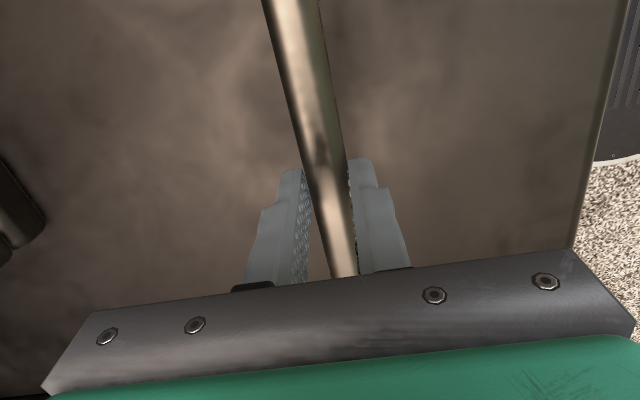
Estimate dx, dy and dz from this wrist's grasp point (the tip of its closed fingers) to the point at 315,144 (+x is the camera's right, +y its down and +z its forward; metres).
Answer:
(-0.006, -0.015, -0.019)

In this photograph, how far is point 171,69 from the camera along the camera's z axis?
8.73 inches

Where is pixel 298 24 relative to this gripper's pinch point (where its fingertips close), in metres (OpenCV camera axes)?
(-0.012, -0.052, -0.043)

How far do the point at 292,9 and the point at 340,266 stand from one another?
0.388ft

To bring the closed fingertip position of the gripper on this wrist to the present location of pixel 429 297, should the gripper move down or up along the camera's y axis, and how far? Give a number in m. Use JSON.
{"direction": "down", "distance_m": 0.027}

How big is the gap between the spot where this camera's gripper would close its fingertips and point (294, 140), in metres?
0.09

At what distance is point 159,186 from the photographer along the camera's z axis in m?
0.27

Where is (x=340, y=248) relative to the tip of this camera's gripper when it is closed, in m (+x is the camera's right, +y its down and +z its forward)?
(0.006, 0.032, 0.010)

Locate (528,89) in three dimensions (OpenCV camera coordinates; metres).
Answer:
(0.133, -0.070, 0.224)

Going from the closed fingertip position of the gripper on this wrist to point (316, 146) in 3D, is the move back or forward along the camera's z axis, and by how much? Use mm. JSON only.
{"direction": "back", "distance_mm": 19}

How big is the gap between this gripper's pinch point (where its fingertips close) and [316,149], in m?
0.02

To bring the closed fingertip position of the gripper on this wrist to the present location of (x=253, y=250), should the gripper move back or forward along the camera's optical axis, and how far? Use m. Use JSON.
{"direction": "back", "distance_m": 0.050}

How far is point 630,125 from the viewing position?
75.8cm

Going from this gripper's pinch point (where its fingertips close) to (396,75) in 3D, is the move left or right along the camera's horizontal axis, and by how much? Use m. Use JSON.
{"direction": "right", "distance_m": 0.044}

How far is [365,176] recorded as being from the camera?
0.14m

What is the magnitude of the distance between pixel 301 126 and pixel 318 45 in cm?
3.1

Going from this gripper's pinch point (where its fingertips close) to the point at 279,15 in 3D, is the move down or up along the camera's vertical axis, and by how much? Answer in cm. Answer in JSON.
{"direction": "up", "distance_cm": 5.5}

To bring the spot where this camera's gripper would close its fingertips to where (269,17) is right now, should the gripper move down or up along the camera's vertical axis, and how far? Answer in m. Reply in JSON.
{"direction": "up", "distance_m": 0.055}

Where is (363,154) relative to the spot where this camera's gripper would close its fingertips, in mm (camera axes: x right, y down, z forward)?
(27, -24, 86)
